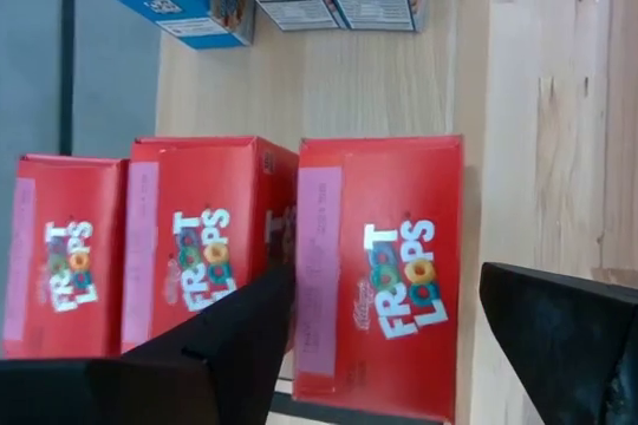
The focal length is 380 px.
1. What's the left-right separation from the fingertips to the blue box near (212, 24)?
9 cm left
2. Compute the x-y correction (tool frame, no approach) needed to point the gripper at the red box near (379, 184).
0 cm left, then 3 cm up
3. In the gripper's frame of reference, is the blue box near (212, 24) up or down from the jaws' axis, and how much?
8 cm up
